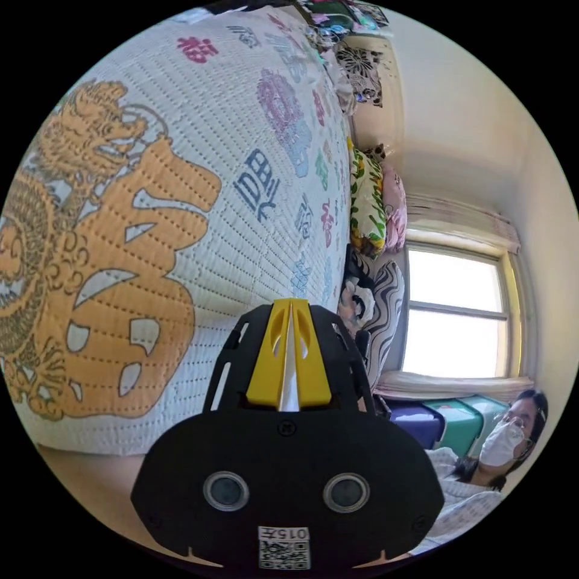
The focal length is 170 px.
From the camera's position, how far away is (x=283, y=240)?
8.52 inches

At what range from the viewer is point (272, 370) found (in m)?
0.072

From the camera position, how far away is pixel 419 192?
154.0 cm

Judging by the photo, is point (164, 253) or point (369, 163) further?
point (369, 163)

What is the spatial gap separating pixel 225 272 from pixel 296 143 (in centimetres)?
24.7

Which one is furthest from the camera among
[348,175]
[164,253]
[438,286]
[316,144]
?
[438,286]

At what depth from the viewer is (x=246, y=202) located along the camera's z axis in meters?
0.142

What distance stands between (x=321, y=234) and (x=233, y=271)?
286 mm

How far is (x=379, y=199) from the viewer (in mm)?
1127

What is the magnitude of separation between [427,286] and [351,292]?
4.456 ft

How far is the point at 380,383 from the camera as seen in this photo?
1.077 metres

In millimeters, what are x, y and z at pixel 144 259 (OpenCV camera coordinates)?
(-81, -20, 71)

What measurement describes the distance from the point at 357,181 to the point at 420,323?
57.46 inches

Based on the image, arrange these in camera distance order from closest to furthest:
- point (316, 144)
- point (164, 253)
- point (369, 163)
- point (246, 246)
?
point (164, 253) < point (246, 246) < point (316, 144) < point (369, 163)

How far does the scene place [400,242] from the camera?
1.374 meters

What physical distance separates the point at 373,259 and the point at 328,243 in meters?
1.180

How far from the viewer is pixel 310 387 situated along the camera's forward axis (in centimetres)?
6.4

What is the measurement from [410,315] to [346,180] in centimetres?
142.8

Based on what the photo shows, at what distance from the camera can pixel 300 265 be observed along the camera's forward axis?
279mm

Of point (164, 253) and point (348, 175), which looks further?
point (348, 175)

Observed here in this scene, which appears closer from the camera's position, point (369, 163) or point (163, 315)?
point (163, 315)

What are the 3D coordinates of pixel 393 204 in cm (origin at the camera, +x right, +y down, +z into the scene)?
(81.6, -72.8, 109.9)

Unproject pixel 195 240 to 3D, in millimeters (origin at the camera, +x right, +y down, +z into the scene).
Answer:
(-66, -37, 101)
